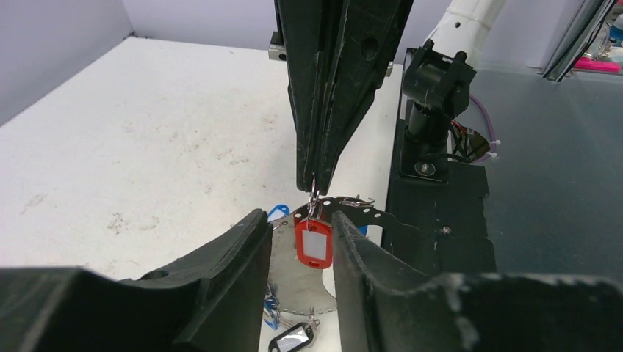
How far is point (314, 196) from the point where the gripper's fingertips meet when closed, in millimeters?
29

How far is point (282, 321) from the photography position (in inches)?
13.37

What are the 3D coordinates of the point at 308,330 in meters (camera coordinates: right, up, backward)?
(-0.001, -0.158, -0.332)

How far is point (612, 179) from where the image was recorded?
0.462 metres

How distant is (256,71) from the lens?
0.688 metres

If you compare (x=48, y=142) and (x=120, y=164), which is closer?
(x=120, y=164)

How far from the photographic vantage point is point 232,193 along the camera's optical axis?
45.9cm

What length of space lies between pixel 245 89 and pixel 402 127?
1.035 ft

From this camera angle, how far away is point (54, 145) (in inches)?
21.14

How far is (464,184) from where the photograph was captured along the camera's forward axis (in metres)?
0.460

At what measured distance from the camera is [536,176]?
1.539 ft

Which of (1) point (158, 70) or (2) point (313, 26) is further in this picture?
(1) point (158, 70)

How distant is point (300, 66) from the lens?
15.2 cm

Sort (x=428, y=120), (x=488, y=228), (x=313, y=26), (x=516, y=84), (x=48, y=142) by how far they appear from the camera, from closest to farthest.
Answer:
(x=313, y=26) → (x=488, y=228) → (x=428, y=120) → (x=48, y=142) → (x=516, y=84)

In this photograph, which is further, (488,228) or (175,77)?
(175,77)

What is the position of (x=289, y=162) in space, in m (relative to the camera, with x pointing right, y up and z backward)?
(-0.032, 0.027, -0.500)

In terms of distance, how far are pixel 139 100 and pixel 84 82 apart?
0.163 m

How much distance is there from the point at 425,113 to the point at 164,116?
0.456 m

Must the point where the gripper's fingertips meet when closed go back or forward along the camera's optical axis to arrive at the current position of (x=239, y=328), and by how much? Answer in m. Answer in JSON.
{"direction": "back", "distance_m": 0.067}

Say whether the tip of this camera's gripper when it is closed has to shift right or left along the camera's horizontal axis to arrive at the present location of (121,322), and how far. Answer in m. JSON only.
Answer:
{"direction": "left", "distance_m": 0.018}

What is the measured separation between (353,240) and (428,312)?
70mm

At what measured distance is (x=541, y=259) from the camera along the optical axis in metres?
0.379

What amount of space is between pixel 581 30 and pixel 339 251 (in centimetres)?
74.6

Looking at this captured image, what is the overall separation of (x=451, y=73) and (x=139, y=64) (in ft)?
2.174

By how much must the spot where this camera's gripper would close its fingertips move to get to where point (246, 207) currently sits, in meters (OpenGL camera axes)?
(-0.083, -0.022, -0.293)

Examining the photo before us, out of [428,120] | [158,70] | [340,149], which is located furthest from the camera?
[158,70]

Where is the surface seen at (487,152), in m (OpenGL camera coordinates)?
(0.281, 0.043, -0.499)
